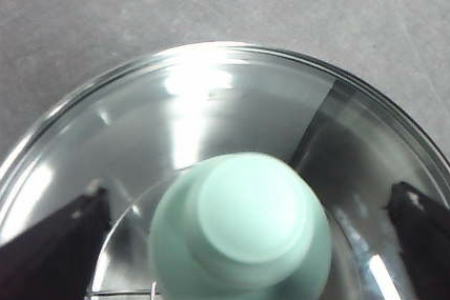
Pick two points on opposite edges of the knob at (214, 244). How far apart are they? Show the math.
Physical span ≈ 4.8 cm
Edge pixels: (148, 244), (331, 244)
Span in the image = 331 − 148 = 183 px
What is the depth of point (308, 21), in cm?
38.8
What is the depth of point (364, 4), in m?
0.40
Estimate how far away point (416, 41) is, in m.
0.39
